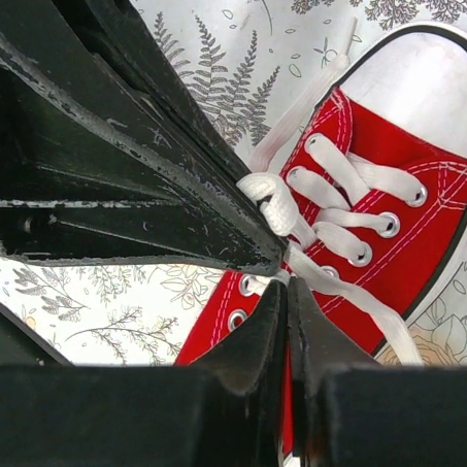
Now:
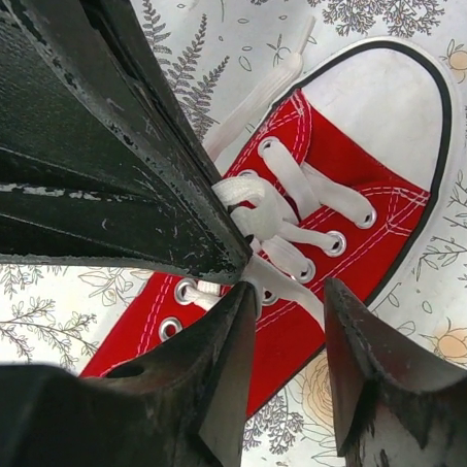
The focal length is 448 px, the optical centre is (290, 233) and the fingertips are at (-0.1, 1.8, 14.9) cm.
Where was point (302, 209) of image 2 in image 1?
[352, 195]
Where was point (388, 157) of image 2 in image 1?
[431, 134]
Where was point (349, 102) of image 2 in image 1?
[386, 89]
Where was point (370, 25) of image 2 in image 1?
[413, 15]
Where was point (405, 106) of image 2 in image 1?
[441, 83]
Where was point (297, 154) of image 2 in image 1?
[341, 144]
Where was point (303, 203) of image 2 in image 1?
[352, 189]
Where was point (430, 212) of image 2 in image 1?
out of view
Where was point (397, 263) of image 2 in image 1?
[454, 242]
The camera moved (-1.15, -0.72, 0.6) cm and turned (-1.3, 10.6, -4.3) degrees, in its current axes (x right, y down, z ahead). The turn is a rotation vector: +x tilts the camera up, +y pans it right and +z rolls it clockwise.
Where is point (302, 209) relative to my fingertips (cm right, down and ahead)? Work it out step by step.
Match in image 1: (352, 195)
Lens distortion: small
Without the rotation = (352, 195) rotated by (1.3, -10.6, 4.3) degrees = (272, 187)
Parallax in x = 272 - 302 = -30 px
Pixels from centre = 272 - 290 = -18 px
Depth = (focal length * move right - pixels from centre * move ahead) / parallax = (448 * (-1.15) - (-18) * 0.6) / (-30) = (-515.2 - (-10.8)) / (-30) = -504.4 / (-30) = 16.8 cm
Right of the camera = (x - centre x) * depth / focal length = (302 - 290) * 16.8 / 448 = 0.5 cm
Down from the camera = (y - centre y) * depth / focal length = (209 - 233) * 16.8 / 448 = -0.9 cm
From the fingertips = (right, down, depth) - fingertips = (0.5, -0.9, 16.8) - (-0.1, 1.8, 14.9) = (0.6, -2.7, 1.9) cm
If I closed now, would that point be between the fingertips? no
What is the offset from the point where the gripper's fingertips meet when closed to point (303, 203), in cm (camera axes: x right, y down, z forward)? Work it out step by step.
Match in image 1: (352, 189)
Lens distortion: small
Without the rotation = (352, 189) rotated by (1.3, -10.6, 4.3) degrees = (272, 181)
Parallax in x = 272 - 303 = -31 px
Pixels from centre = 272 - 290 = -18 px
Depth = (focal length * move right - pixels from centre * move ahead) / parallax = (448 * (-1.15) - (-18) * 0.6) / (-31) = (-515.2 - (-10.8)) / (-31) = -504.4 / (-31) = 16.3 cm
Right of the camera = (x - centre x) * depth / focal length = (303 - 290) * 16.3 / 448 = 0.5 cm
Down from the camera = (y - centre y) * depth / focal length = (203 - 233) * 16.3 / 448 = -1.1 cm
From the fingertips = (right, down, depth) - fingertips = (0.5, -1.1, 16.3) - (-0.1, 1.8, 14.9) = (0.6, -2.9, 1.4) cm
If I closed now, would that point be between the fingertips? no
